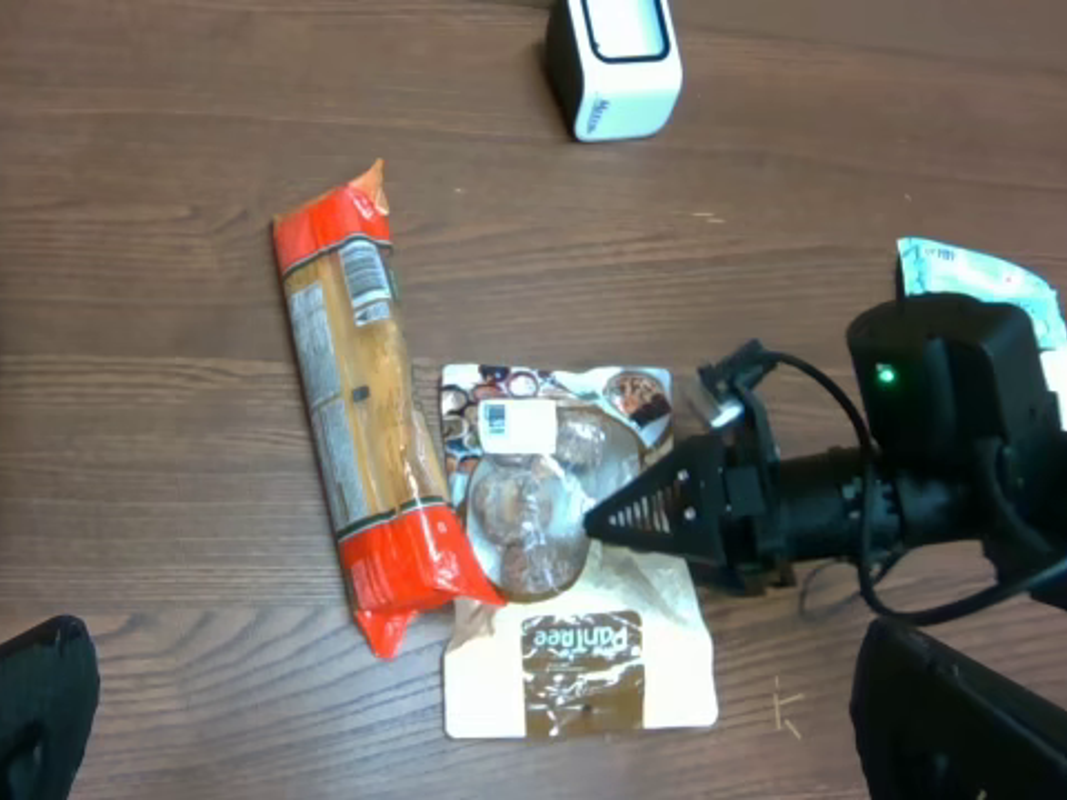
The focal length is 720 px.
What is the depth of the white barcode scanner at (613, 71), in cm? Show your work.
Real size ≈ 10.7 cm
Endpoints: (550, 71), (681, 71)
Size in the image = 681 - 550 = 131 px
Depth = focal length * real size / size in the image = 720 * 10.7 / 131 = 58.8 cm
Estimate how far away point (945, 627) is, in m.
0.487
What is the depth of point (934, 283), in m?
0.587
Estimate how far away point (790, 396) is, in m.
0.542
